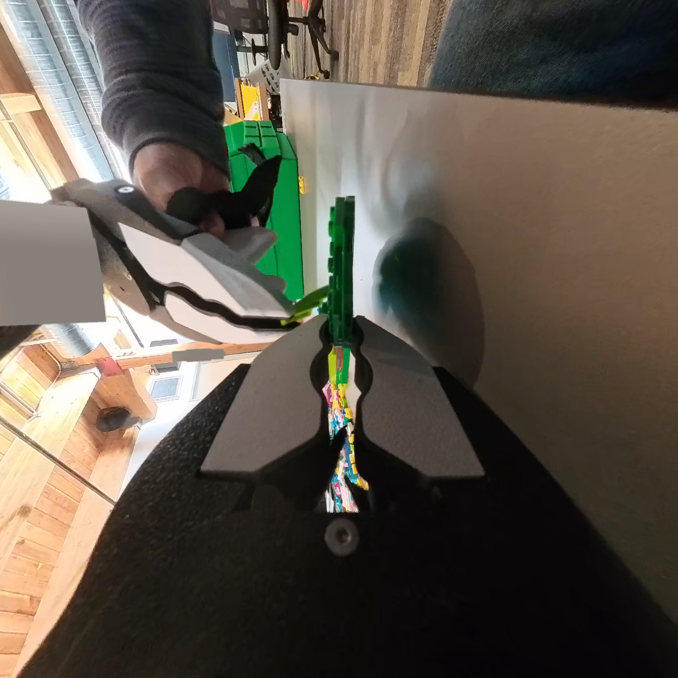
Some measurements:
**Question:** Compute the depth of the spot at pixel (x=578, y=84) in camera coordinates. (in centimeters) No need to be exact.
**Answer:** Around 15 centimeters.

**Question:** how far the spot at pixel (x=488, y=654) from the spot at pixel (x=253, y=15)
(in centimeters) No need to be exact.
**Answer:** Around 377 centimeters.

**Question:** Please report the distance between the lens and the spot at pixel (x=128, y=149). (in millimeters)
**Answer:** Around 175 millimeters.

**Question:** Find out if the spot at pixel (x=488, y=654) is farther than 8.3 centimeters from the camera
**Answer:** No.

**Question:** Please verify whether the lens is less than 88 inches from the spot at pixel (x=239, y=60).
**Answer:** No.

